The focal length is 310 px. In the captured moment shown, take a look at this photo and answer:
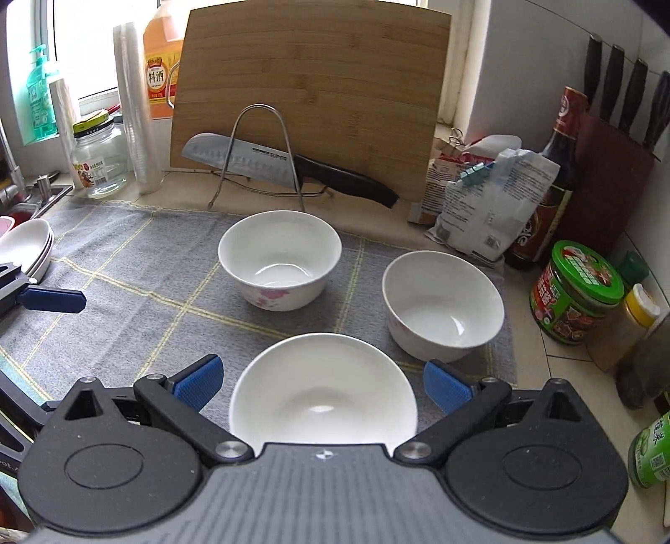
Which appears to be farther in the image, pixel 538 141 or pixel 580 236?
pixel 538 141

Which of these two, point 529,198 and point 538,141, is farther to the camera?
point 538,141

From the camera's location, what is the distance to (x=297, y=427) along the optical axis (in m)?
0.206

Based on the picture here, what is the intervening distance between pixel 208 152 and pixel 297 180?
134 mm

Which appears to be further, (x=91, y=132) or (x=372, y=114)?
(x=91, y=132)

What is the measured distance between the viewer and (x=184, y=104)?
0.346 metres

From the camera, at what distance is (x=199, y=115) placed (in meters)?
0.350

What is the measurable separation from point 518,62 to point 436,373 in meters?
0.415

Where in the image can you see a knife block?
(607, 176)

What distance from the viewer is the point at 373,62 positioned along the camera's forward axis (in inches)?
11.26

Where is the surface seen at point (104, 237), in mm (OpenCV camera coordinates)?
(-305, -69, 350)

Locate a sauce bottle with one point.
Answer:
(549,184)

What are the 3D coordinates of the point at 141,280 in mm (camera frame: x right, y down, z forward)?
(-204, -8, 307)

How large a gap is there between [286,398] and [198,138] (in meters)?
0.342

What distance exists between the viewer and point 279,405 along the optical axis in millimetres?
204

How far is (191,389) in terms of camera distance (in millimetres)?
100

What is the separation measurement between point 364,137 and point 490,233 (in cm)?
18.3

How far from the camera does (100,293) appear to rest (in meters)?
0.288

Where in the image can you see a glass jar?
(99, 159)

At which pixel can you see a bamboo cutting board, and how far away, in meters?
(310, 96), 0.319 meters

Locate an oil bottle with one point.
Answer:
(161, 71)

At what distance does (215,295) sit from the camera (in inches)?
11.73

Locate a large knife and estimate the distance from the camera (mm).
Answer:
(268, 161), 353 mm
